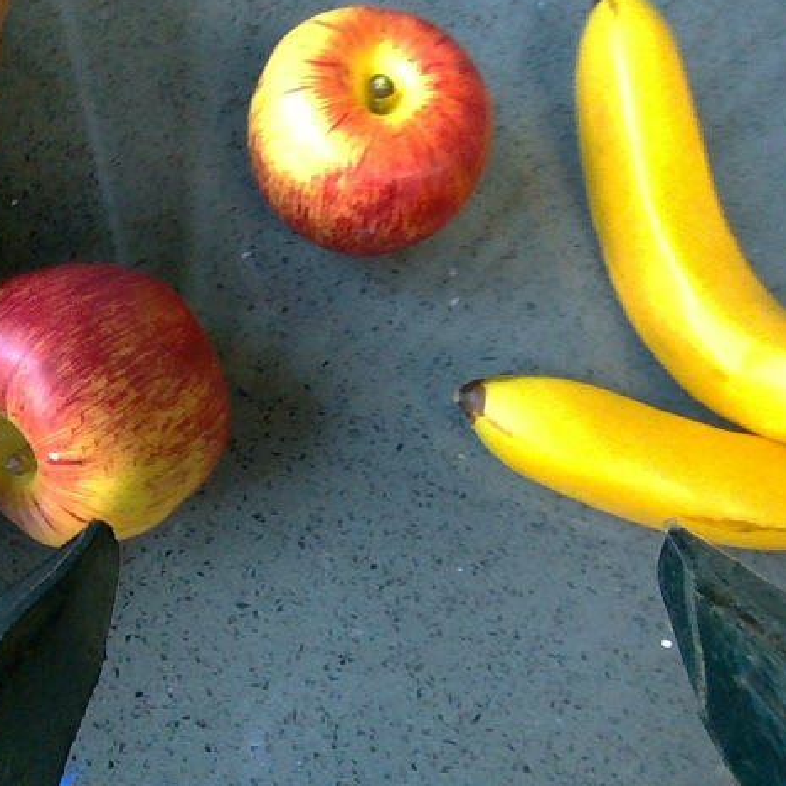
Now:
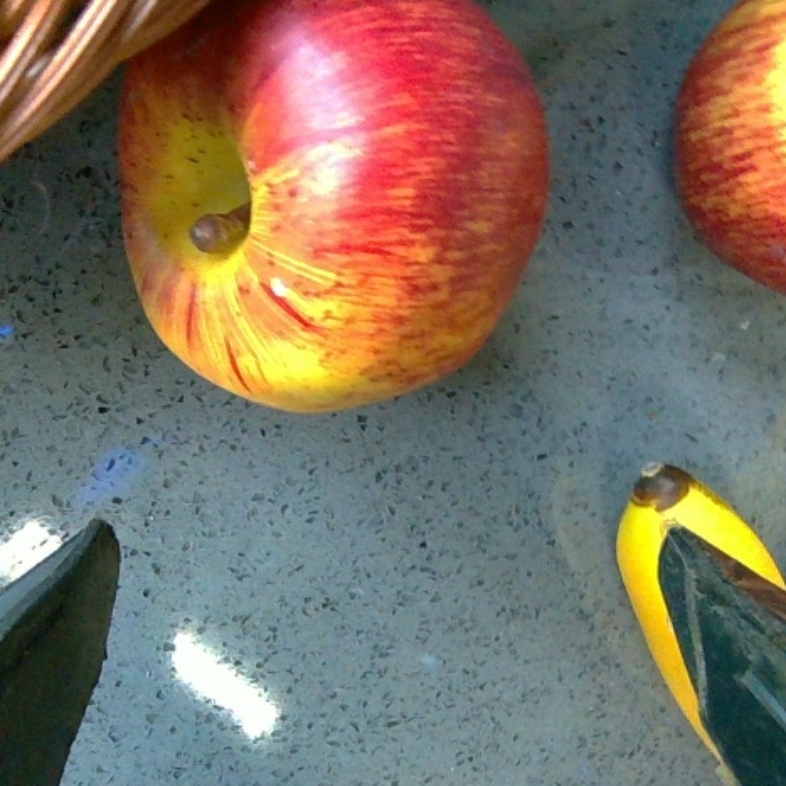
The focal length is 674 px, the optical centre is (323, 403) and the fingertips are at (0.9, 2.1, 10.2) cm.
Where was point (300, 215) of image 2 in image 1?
[32, 413]
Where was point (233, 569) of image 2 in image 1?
[255, 684]
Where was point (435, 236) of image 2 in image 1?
[98, 372]
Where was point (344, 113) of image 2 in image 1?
[13, 356]
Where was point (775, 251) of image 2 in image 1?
[362, 232]
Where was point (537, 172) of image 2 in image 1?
[153, 305]
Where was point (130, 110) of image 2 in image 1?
out of view
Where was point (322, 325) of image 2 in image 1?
[87, 456]
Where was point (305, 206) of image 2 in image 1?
[29, 408]
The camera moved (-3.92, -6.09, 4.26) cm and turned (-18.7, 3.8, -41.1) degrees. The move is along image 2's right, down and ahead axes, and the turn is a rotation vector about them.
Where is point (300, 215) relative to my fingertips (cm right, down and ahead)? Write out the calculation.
In image 1: (32, 413)
Lens distortion: small
Corrected for the turn = (32, 413) rotated by (18.7, -3.8, 41.1) degrees = (105, -42)
Disparity in y = -42 - 215 = -257 px
Pixels from centre = -42 - 403 = -445 px
Depth = (focal length * move down - pixels from centre * move ahead) / disparity = (674 * (-6.09) - (-445) * 4.26) / (-257) = (-4104.66 - (-1895.7)) / (-257) = -2208.96 / (-257) = 8.6 cm
Right of the camera = (x - centre x) * depth / focal length = (300 - 323) * 8.6 / 674 = -0.3 cm
Down from the camera = (y - centre y) * depth / focal length = (215 - 403) * 8.6 / 674 = -2.4 cm
From the fingertips = (right, down, depth) - fingertips = (-0.3, -2.4, 8.6) - (0.9, 2.1, 10.2) = (-1.2, -4.5, -1.6) cm
Would the fingertips close on that exact spot? no
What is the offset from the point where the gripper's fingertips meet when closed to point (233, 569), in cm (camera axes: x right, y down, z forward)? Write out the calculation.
In image 1: (255, 684)
Lens distortion: small
Corrected for the turn = (255, 684) rotated by (18.7, -3.8, 41.1) degrees = (131, 347)
Disparity in y = 347 - 569 = -222 px
Pixels from centre = 347 - 403 = -56 px
Depth = (focal length * move down - pixels from centre * move ahead) / disparity = (674 * (-6.09) - (-56) * 4.26) / (-222) = (-4104.66 - (-238.56)) / (-222) = -3866.1 / (-222) = 17.4 cm
Right of the camera = (x - centre x) * depth / focal length = (233 - 323) * 17.4 / 674 = -2.3 cm
Down from the camera = (y - centre y) * depth / focal length = (569 - 403) * 17.4 / 674 = 4.3 cm
From the fingertips = (right, down, depth) - fingertips = (-2.3, 4.3, 17.4) - (0.9, 2.1, 10.2) = (-3.2, 2.2, 7.2) cm
Would the fingertips close on that exact spot? no
